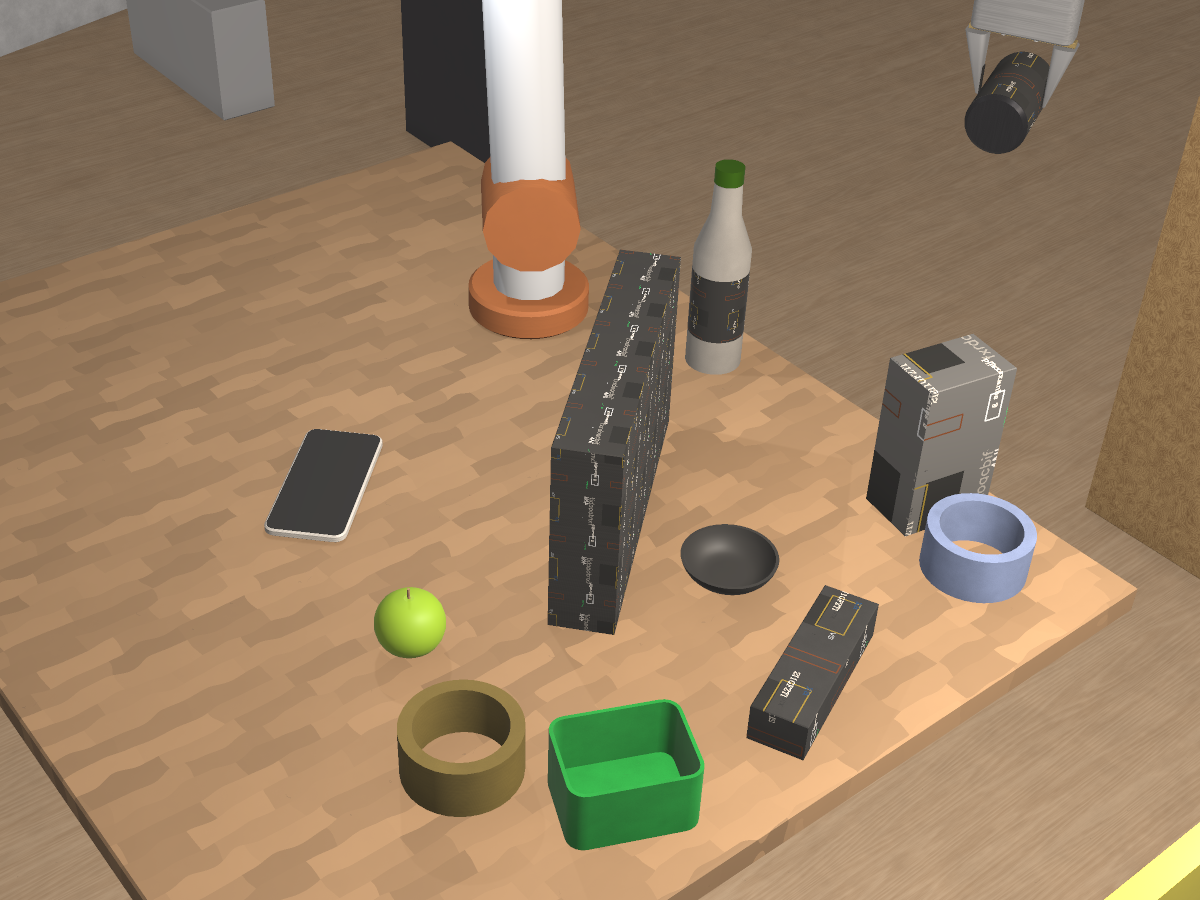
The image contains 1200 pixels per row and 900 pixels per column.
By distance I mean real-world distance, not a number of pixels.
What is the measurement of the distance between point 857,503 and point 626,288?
1.013ft

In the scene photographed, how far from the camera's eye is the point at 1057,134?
159.85 inches

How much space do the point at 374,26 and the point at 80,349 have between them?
2.94m

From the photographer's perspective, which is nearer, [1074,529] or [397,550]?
[397,550]

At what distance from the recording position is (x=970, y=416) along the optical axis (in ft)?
4.80

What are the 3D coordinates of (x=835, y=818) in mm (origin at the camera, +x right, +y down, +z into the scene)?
(333, 520, 2278)

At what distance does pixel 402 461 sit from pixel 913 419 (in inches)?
19.50

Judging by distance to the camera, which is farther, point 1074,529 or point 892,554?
point 1074,529

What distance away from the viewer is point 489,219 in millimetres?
1681

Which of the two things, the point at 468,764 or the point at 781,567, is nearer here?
the point at 468,764

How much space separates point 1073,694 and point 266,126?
2423 millimetres

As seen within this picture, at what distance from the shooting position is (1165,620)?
2631mm

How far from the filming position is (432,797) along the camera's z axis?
4.020 ft

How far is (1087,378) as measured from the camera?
3.19 meters

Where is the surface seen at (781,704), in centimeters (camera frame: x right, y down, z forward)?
(14.5, 20.3, 128.6)

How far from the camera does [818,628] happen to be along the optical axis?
1.36 meters

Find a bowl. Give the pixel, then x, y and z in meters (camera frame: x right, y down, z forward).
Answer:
[729,559], at (0.119, 0.100, 1.477)

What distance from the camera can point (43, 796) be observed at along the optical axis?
2261 mm
